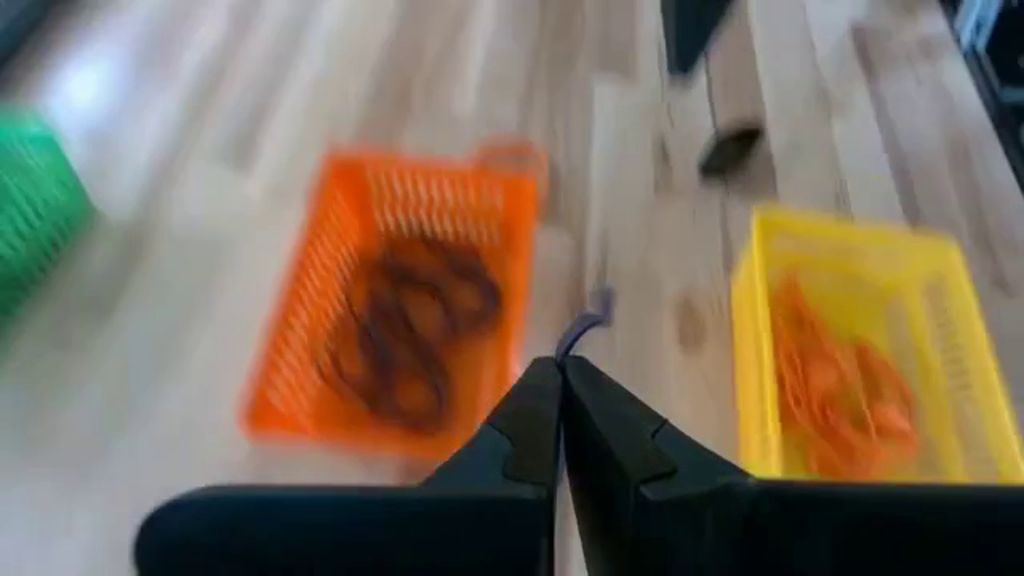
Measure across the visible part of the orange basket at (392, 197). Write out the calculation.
Physical span ≈ 14.9 cm
Opposite edges: (371, 450), (416, 159)
Span in pixels = √((416 − 371)² + (450 − 159)²) = 294 px
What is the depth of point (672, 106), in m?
0.38
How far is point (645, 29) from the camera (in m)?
0.42
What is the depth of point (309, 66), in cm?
37.7
